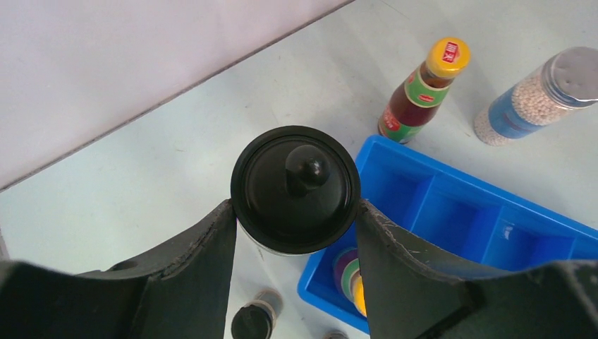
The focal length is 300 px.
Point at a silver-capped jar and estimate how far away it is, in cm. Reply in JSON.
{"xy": [557, 91], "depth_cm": 28.4}
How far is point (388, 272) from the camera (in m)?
0.087
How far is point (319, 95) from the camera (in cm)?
45.2
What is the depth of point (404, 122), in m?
0.347
